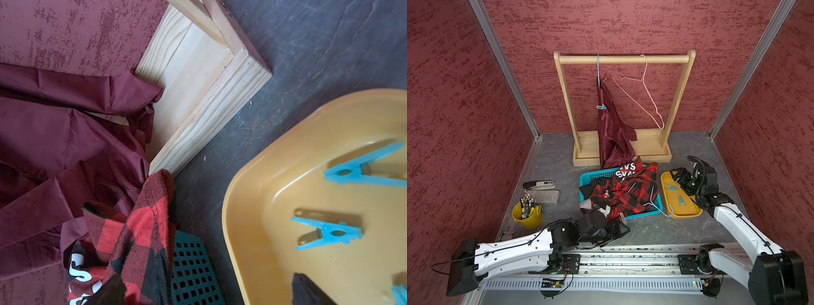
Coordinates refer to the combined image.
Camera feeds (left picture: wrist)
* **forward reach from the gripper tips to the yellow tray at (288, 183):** 12 centimetres
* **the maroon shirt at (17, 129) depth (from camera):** 35 centimetres
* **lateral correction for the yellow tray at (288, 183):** right by 9 centimetres
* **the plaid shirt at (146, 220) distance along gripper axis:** 9 centimetres
